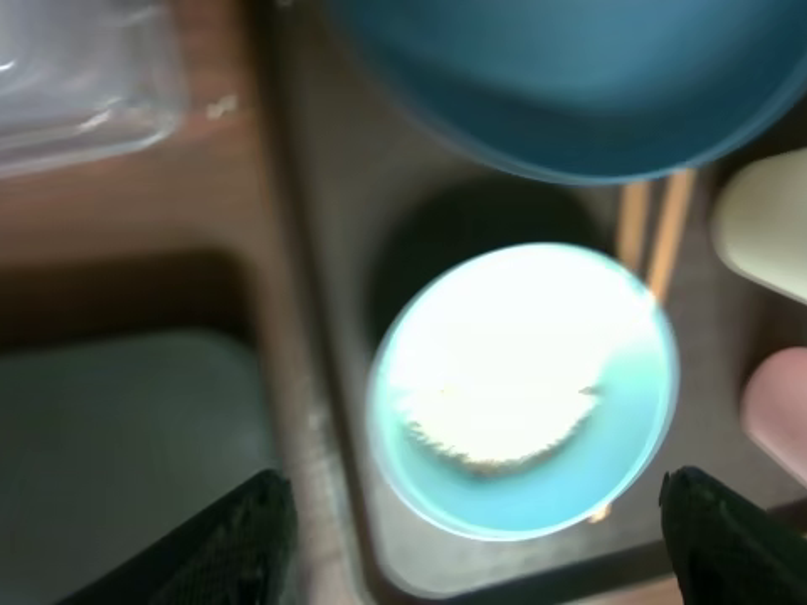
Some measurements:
Input: is the big dark blue bowl at (589,91) down or up from the small light blue bowl at (543,284) in the frame
Output: up
Input: Which direction, right or left, takes the gripper closer to the big dark blue bowl at (589,91)?
Output: right
Input: For horizontal alignment with the stationary gripper, must the small light blue bowl at (543,284) be moved to the left? Answer yes or no.
Output: yes
